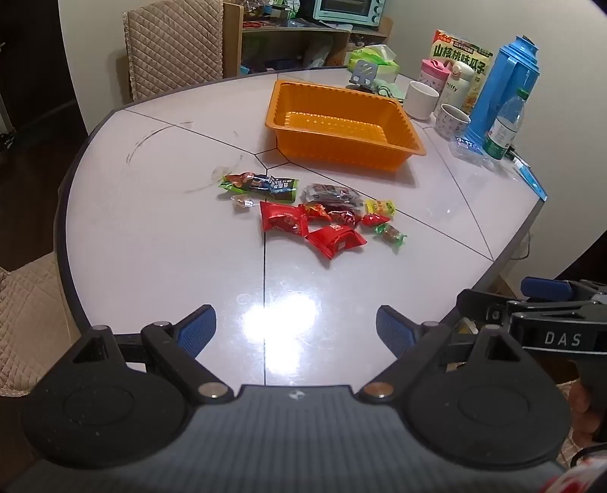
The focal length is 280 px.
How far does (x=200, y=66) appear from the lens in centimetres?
105.3

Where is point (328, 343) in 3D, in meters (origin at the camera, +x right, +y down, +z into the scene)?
(0.036, 0.115, 0.301)

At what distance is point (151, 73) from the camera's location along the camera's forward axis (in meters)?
0.95

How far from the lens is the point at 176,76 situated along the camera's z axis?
3.377 feet

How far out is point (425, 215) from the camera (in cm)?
44.2

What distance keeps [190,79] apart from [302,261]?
45.39 inches

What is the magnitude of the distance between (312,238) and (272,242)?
5.2 cm

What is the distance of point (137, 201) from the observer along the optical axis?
15.08 inches

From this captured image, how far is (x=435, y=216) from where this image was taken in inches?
17.54

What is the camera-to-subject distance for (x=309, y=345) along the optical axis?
29.7 cm

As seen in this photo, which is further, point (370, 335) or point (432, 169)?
point (432, 169)

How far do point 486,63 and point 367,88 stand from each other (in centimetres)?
41.2

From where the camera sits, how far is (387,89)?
0.67 meters

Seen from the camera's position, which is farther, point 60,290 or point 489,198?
point 489,198

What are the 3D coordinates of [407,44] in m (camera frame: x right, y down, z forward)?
(0.613, -1.079, 1.204)

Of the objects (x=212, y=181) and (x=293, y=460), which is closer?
(x=293, y=460)

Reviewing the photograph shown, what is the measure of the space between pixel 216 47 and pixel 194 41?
11.5cm
